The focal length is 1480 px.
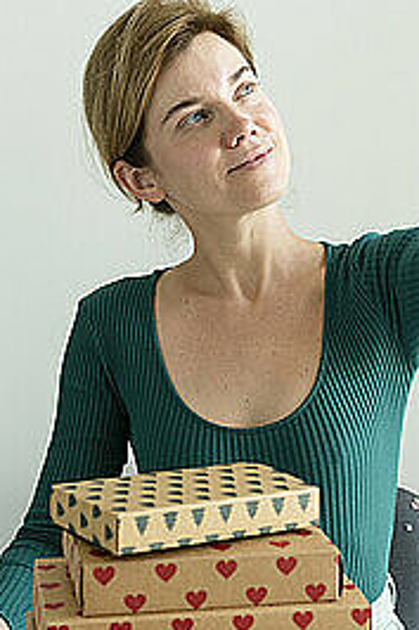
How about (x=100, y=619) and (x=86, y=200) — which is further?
(x=86, y=200)

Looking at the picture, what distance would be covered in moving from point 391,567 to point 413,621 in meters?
0.09

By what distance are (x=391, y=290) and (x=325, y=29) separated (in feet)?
3.34

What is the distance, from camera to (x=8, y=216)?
8.99 feet

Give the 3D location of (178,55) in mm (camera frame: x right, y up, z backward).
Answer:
(-38, 323, -1841)

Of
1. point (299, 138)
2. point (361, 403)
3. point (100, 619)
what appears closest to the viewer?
point (100, 619)

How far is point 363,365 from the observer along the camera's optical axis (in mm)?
1788

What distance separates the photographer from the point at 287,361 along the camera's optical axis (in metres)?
1.80

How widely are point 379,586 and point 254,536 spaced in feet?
1.90

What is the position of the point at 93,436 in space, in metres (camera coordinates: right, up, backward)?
(-0.15, -0.16, -1.94)

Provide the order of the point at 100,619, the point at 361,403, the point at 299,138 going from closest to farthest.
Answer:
the point at 100,619 < the point at 361,403 < the point at 299,138

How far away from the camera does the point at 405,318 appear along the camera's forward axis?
5.89 ft

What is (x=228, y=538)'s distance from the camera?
128cm

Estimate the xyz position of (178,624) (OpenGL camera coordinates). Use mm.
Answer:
(-26, -258, -1249)

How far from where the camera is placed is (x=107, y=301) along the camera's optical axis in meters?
1.97

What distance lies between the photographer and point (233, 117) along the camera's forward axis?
1.78 m

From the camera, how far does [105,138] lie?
6.35ft

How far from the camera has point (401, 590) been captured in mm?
2345

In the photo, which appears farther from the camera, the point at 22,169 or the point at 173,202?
the point at 22,169

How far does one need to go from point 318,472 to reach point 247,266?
0.30 m

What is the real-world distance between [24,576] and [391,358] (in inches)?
20.0

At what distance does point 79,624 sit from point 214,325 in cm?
69

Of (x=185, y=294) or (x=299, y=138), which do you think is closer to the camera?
(x=185, y=294)
